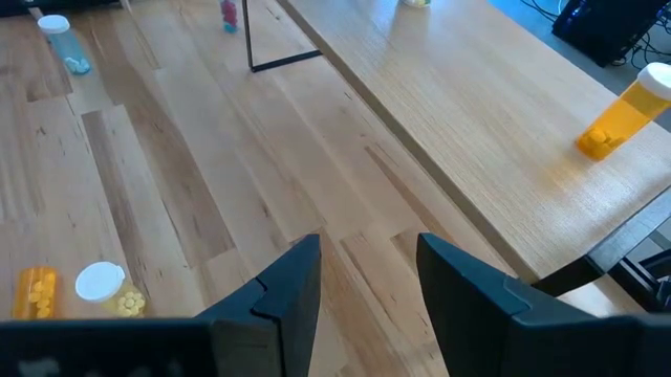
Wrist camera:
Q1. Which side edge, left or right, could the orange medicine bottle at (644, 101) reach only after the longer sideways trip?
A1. left

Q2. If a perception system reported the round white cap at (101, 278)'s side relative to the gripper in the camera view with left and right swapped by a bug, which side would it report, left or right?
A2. right

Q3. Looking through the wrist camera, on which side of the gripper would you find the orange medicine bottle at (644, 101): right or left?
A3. right

